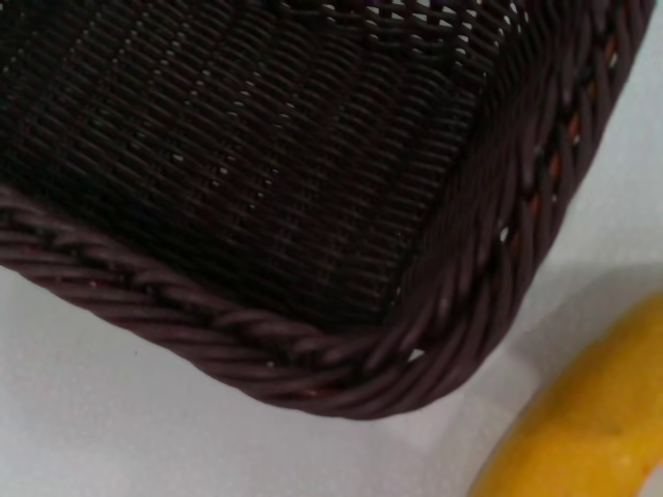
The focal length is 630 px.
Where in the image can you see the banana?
[591,434]

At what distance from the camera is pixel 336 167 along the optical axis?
324 mm

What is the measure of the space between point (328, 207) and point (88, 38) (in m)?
0.172

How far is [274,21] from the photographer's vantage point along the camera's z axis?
357 millimetres

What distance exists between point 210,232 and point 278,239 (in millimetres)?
34

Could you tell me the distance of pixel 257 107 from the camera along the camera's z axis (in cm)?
33.8

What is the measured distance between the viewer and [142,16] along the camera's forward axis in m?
0.361

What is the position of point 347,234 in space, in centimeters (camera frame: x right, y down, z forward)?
(0.4, -0.8, 31.0)

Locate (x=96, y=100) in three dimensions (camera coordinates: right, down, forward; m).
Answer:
(-0.130, -0.081, 0.342)

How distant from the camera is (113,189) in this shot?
0.324 metres

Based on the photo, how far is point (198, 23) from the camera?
1.172 ft

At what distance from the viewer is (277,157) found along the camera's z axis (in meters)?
0.328

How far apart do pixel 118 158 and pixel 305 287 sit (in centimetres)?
12.2

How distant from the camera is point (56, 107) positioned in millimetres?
342

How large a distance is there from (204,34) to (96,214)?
0.118 metres
